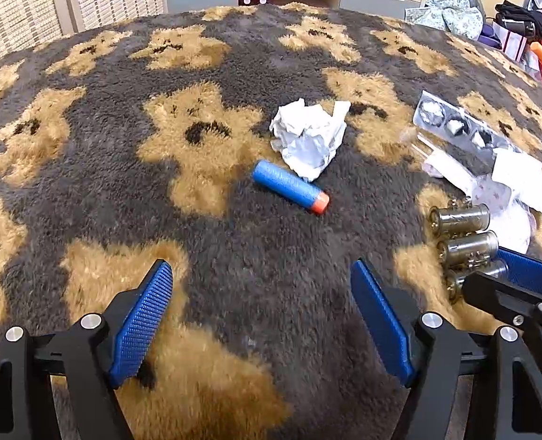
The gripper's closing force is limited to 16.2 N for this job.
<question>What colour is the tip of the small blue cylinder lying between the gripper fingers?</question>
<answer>The tip is orange-red.</answer>
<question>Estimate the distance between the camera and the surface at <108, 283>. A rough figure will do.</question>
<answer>roughly 5 inches</answer>
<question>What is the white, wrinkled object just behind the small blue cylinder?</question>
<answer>A crumpled piece of paper.</answer>
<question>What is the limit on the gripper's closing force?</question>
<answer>The closing force is limited to 16.2 N.</answer>
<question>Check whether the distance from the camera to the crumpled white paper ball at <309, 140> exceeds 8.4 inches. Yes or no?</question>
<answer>no</answer>
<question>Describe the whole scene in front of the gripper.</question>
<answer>A black gripper with blue finger pads reaches over a dark, fuzzy cloth patterned with tan bear shapes. A small blue cylinder with an orange-red end and a crumpled white paper lie near the middle. On the right are a silver blister pack, some dull metallic brown cylinders and other white items.</answer>
